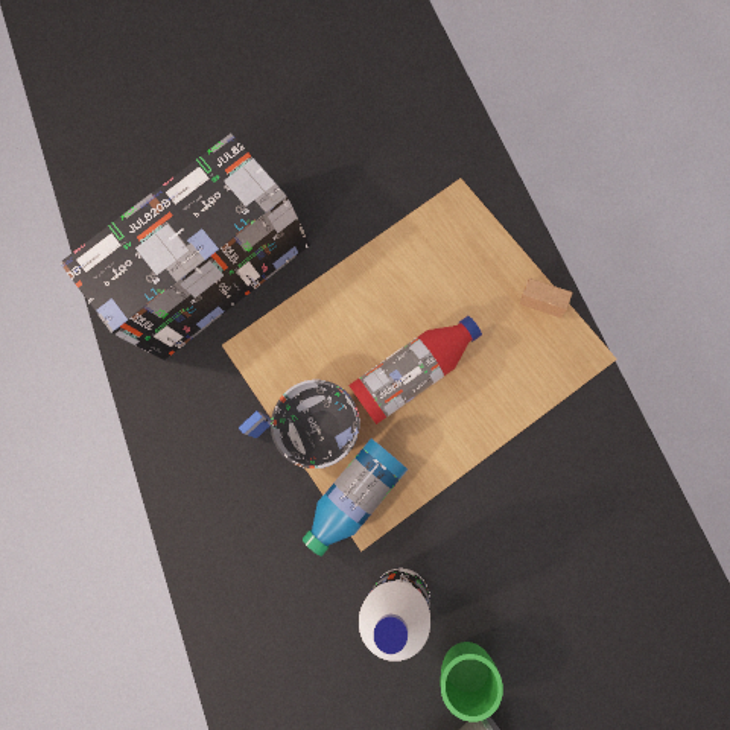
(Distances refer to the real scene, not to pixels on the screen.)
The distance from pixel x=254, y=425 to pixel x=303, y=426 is 6.5 centimetres.
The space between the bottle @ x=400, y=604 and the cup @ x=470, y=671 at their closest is 3.9 centimetres.
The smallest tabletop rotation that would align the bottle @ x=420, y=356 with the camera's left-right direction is 35°.
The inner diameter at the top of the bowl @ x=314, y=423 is 9.9 centimetres.
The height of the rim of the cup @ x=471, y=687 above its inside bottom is 6.5 centimetres.
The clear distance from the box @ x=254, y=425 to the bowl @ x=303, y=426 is 1.1 centimetres.
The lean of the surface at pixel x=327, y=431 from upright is 89°.
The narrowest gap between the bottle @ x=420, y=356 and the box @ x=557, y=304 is 7.0 centimetres.
